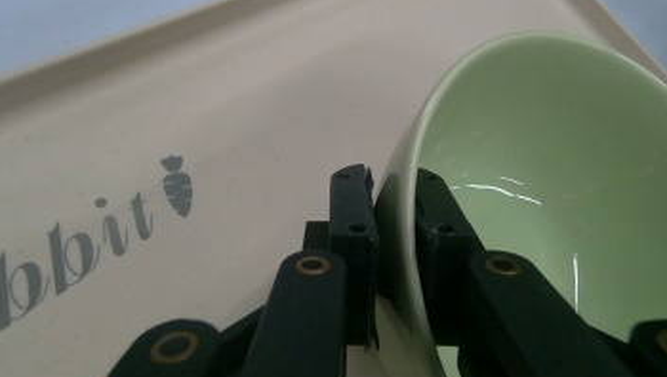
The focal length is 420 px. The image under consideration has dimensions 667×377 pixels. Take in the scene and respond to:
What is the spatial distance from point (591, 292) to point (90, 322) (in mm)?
154

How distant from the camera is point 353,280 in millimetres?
77

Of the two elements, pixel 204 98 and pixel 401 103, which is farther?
pixel 401 103

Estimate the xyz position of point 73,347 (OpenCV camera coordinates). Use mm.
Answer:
(-66, 40, 106)

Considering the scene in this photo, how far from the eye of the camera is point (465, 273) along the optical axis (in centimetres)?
7.0

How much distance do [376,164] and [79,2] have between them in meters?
0.12

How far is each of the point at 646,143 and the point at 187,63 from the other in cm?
14.5

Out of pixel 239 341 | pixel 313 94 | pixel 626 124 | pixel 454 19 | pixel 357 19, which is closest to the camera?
pixel 239 341

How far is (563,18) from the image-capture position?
9.40 inches

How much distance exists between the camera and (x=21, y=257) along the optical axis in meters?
0.11

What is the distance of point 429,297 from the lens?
74mm

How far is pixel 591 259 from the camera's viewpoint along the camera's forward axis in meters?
0.14

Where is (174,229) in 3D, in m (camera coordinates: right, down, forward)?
(-0.047, 0.012, 0.124)

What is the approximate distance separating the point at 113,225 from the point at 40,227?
0.057 ft

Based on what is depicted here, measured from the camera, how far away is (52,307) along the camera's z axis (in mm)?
108

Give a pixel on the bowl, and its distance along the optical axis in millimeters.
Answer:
[586,197], 137 millimeters

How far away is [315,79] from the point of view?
16.1 centimetres

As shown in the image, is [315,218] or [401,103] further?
[401,103]
